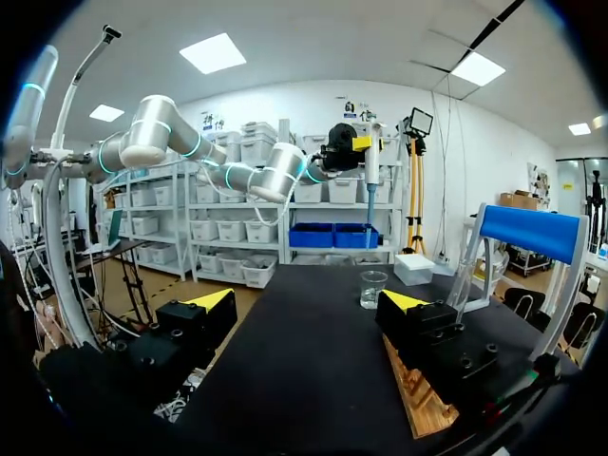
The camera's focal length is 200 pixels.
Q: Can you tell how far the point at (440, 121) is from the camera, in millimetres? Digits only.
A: 2103
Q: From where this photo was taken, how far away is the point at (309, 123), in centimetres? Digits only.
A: 230.0
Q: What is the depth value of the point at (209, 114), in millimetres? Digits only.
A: 2402
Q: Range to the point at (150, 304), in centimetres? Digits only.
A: 145.2
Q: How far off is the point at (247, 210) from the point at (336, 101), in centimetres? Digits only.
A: 182.6
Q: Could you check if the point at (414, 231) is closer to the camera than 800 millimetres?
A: No
